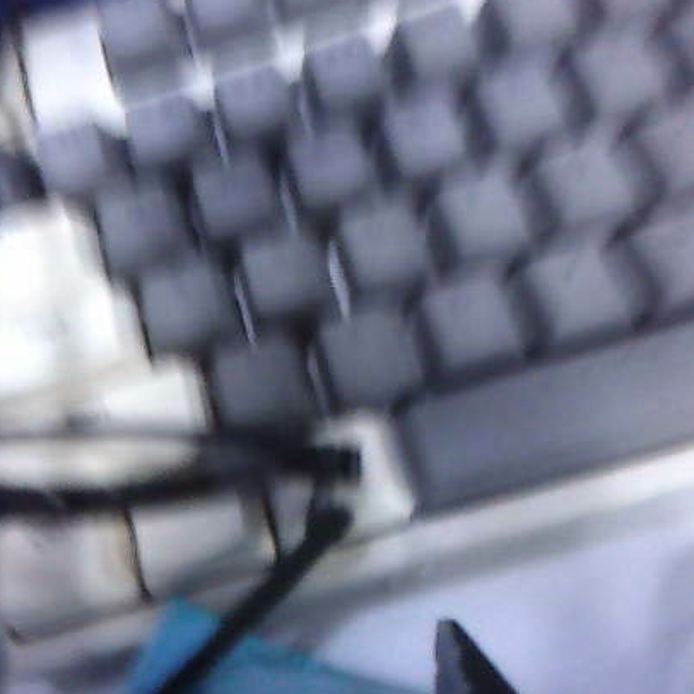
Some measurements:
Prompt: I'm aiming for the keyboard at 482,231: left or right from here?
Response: right

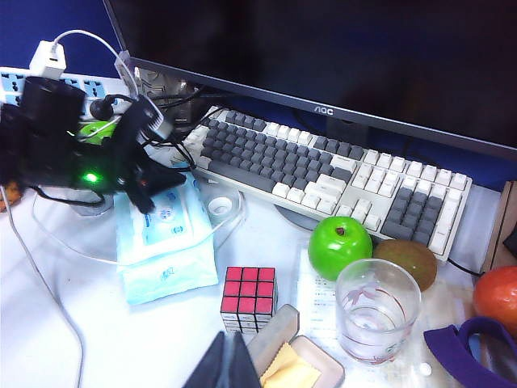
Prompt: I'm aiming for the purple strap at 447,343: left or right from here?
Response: right

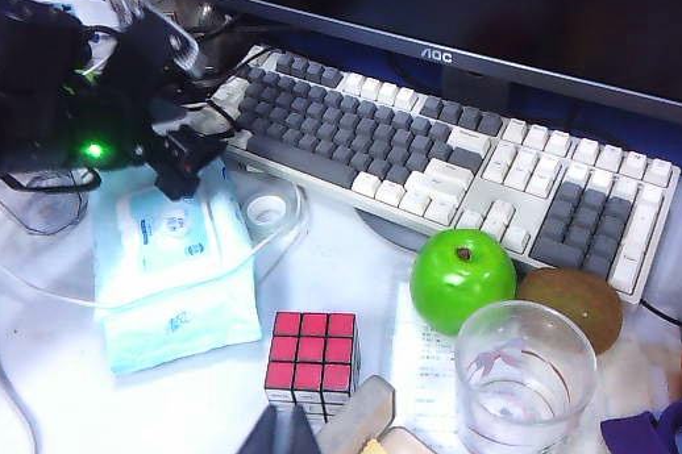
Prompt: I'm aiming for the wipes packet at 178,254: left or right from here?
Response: left

